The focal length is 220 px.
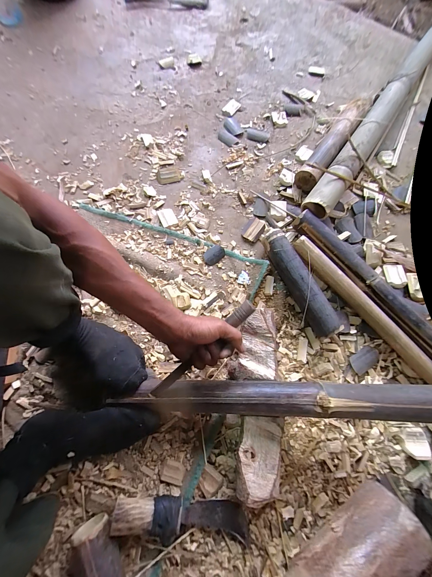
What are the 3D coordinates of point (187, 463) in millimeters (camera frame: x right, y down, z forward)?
(-54, 332, 421)

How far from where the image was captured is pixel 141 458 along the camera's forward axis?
16.70 inches

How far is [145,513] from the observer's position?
0.364m

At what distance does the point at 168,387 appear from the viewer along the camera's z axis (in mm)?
405

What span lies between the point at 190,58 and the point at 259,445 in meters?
1.127

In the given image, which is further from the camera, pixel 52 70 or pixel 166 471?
pixel 52 70

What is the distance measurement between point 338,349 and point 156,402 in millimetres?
393

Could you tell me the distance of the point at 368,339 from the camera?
496 mm

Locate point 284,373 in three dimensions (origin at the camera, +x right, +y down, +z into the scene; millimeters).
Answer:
(148, 182, 478)

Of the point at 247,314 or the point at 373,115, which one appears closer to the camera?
the point at 247,314

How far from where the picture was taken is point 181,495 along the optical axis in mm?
395

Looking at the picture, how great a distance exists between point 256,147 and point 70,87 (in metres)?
0.633

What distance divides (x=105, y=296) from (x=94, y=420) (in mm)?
229

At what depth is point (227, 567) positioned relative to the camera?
0.384 meters

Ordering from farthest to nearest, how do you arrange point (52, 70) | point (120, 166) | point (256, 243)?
point (52, 70) → point (120, 166) → point (256, 243)

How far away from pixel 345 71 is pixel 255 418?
1.141m

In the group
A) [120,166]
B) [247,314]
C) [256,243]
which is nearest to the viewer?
[247,314]

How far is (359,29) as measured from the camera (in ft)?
2.852

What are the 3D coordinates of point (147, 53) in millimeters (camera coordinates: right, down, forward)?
(-237, -814, 770)

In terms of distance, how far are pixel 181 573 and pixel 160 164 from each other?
883 mm

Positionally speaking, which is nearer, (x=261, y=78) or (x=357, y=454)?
(x=357, y=454)

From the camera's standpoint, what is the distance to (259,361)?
43.6cm

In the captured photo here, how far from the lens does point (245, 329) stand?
0.451m
